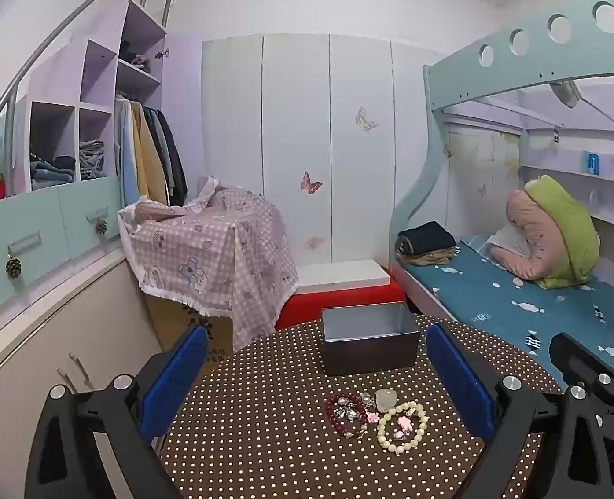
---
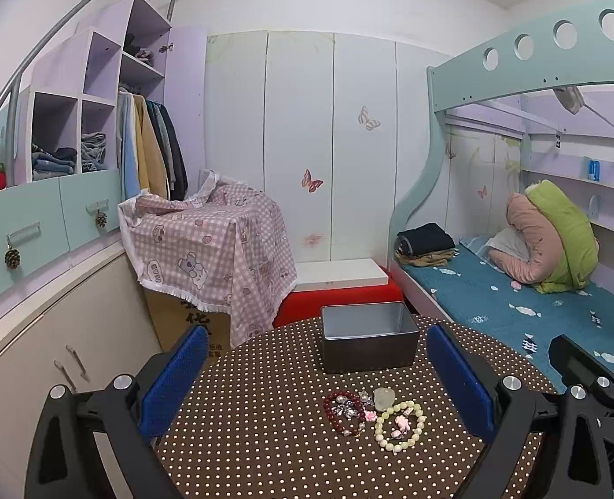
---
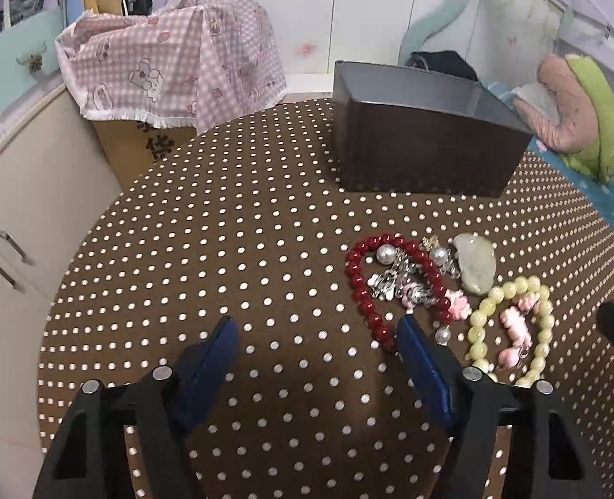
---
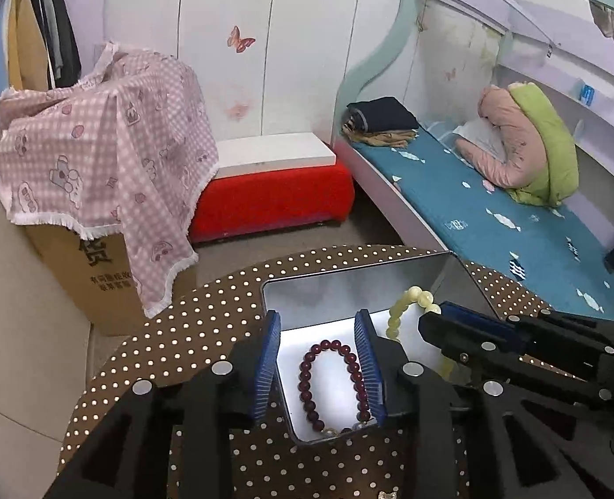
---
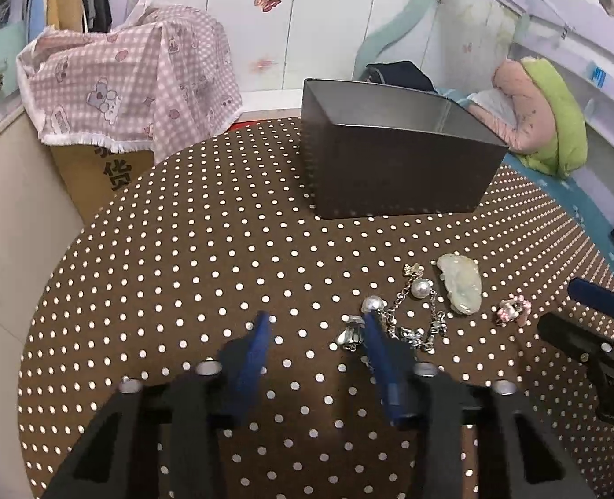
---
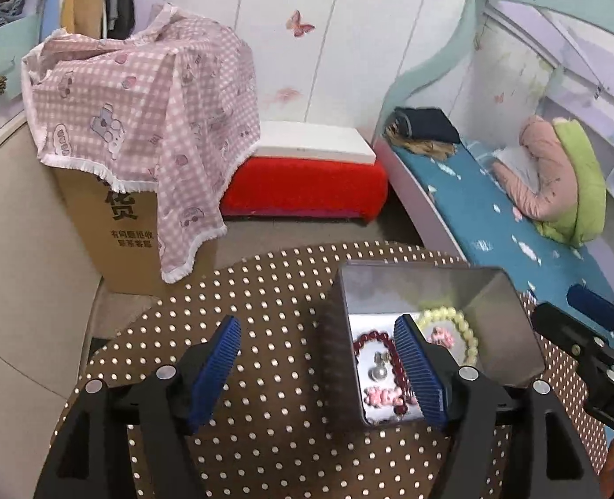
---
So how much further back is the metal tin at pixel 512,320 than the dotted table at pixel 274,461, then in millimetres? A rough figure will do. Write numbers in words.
thirty-one millimetres
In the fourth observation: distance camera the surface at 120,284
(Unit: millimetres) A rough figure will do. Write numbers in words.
six hundred ninety-nine millimetres
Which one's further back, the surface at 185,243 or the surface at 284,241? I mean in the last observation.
the surface at 284,241
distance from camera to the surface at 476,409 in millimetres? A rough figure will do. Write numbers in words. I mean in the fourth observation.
sixty-two millimetres
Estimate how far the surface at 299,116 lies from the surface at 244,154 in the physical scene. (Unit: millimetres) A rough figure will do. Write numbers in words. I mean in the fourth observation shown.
three hundred eighty-four millimetres
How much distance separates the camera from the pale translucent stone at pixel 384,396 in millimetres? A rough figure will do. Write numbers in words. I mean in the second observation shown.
three hundred twenty millimetres
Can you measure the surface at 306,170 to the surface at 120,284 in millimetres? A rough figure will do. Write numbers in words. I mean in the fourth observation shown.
eight hundred forty-two millimetres
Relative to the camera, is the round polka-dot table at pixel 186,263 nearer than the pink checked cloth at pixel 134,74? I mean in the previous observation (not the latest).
yes
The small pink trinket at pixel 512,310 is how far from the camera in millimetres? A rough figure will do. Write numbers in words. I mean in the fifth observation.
one hundred twenty-seven millimetres
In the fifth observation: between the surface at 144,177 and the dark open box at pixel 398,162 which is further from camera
the surface at 144,177
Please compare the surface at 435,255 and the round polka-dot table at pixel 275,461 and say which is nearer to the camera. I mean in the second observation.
the round polka-dot table at pixel 275,461
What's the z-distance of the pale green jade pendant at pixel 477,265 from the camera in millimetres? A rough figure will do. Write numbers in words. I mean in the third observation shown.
one hundred forty millimetres
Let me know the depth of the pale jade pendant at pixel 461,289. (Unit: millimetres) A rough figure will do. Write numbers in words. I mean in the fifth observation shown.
one hundred forty-two millimetres
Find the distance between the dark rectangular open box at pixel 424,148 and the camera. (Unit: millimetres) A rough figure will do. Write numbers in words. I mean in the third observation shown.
one hundred fifty-five millimetres
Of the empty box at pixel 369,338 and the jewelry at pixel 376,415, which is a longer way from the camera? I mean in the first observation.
the empty box
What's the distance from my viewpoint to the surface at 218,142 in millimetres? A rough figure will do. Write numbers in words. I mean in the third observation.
two hundred twenty-nine millimetres
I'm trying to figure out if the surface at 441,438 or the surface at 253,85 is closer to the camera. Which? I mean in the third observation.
the surface at 441,438
